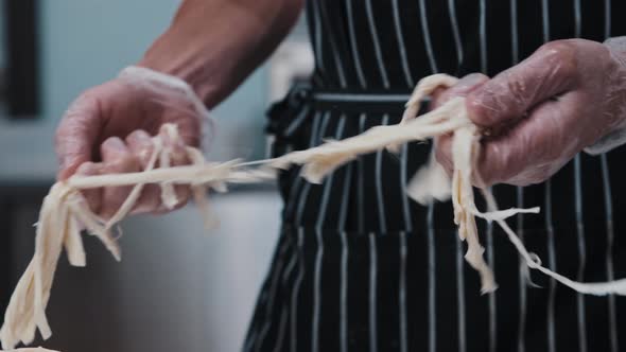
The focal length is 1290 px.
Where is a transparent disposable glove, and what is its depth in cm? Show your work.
Pixel: (127, 134)
Endpoints: (59, 179), (188, 85)
Size in the image = √((188 - 59)² + (179 - 85)²) = 160 px
Physical size ≈ 13.0 cm
Depth = focal length · physical size / size in the image = 1290 · 13.0 / 160 = 104.8 cm
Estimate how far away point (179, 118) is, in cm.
109.8
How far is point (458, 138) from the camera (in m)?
0.787
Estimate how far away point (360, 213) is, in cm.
106.2
